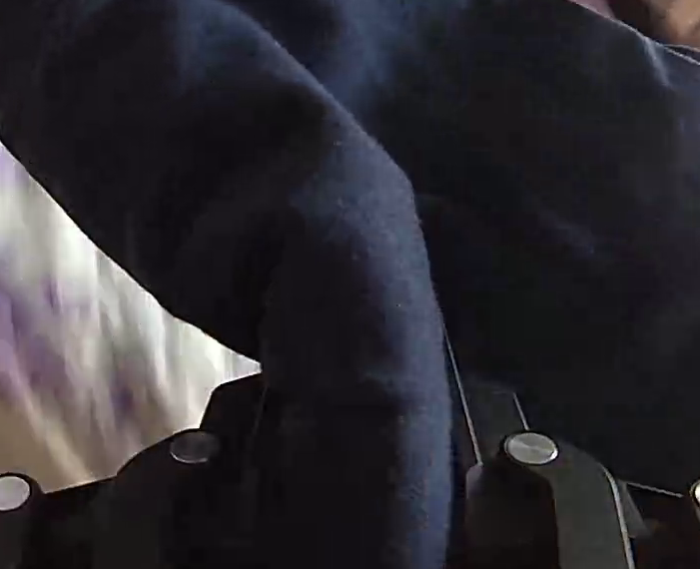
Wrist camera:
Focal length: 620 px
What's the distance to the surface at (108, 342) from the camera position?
21.6 centimetres
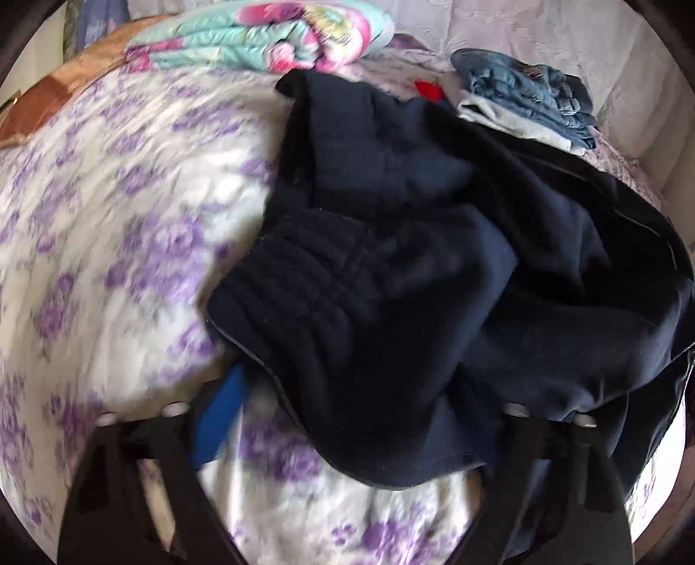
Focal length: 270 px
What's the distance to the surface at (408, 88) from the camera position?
34.0 centimetres
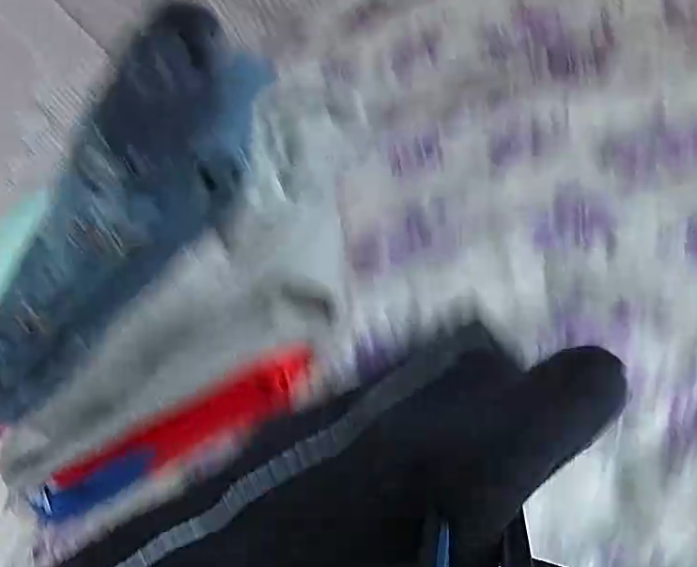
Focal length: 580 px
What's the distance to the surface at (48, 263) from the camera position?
26.6 centimetres
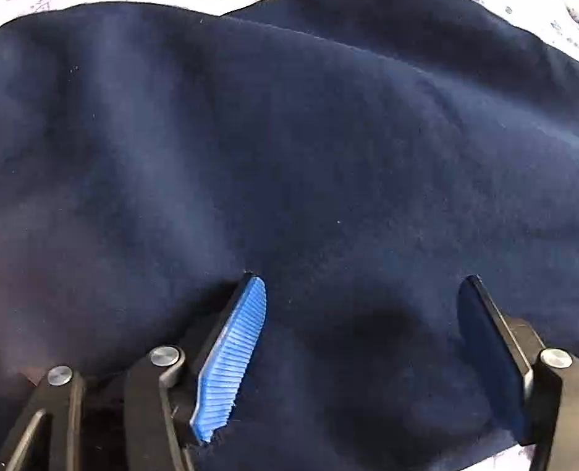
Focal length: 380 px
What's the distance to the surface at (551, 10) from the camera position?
27.3 centimetres
